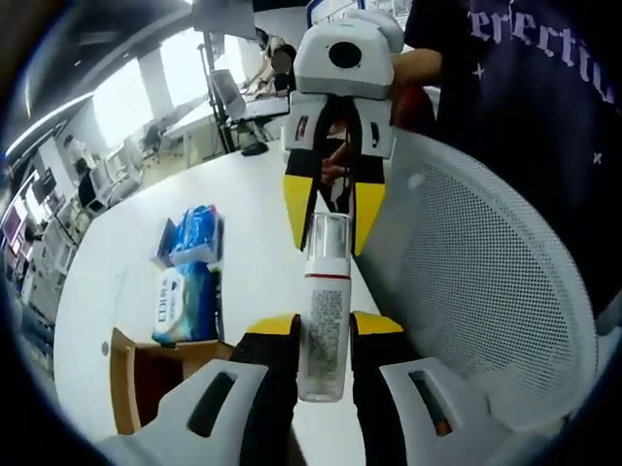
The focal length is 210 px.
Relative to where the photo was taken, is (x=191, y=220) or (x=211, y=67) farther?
(x=211, y=67)

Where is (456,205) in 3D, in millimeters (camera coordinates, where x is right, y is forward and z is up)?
(151, 192, 22)

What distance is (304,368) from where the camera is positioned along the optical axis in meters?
0.09

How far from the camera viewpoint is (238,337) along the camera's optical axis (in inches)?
10.07

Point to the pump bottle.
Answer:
[323,320]

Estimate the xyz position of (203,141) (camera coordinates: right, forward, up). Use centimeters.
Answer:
(-136.5, 200.1, 98.5)

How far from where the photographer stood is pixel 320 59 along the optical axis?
0.11 m

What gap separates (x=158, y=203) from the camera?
54.3 centimetres

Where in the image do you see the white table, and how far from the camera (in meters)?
[253, 194], 0.501 meters

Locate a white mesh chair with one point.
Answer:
(486,281)

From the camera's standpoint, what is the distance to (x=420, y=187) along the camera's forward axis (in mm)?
235

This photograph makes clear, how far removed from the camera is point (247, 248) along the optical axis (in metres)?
0.38

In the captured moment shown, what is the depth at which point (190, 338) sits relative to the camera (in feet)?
0.68

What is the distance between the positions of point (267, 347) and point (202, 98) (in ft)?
16.23

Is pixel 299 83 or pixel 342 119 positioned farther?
pixel 342 119

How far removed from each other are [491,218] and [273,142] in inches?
29.29

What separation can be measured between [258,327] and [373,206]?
0.10 m

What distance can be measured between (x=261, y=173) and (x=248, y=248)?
0.28 metres

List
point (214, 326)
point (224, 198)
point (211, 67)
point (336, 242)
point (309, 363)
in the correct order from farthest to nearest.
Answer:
point (211, 67) → point (224, 198) → point (214, 326) → point (336, 242) → point (309, 363)

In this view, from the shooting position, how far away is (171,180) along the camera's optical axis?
2.133ft
